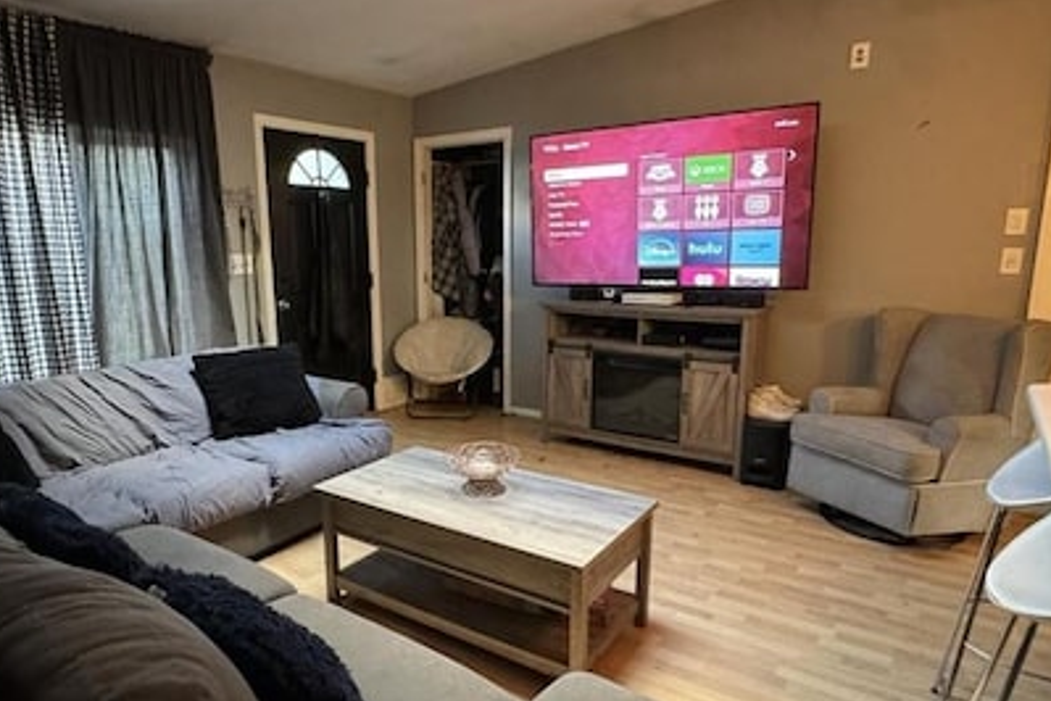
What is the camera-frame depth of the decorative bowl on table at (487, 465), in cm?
227.3
